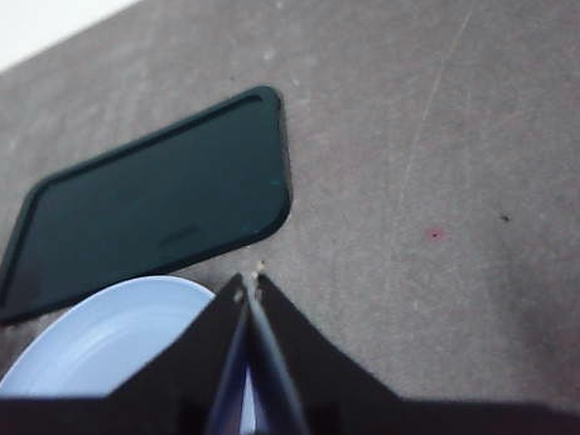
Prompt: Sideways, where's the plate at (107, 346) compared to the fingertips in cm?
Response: 9.7 cm left

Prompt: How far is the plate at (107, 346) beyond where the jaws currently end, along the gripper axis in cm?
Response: 21.6 cm

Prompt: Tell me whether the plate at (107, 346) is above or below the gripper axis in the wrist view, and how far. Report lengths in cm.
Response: 17.5 cm down

